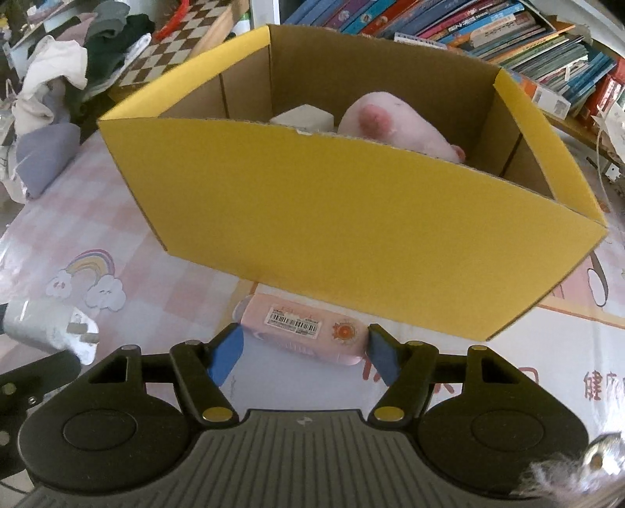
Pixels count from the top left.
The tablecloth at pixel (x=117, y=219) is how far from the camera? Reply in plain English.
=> Looks like 230 mm.
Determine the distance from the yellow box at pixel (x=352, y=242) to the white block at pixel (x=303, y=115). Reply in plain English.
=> Just about 192 mm.
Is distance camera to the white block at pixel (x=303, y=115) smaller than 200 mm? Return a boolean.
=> False
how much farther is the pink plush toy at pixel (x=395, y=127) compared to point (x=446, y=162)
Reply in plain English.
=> 99 mm.
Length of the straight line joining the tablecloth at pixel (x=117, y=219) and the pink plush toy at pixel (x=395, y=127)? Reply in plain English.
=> Roughly 246 mm in a straight line.
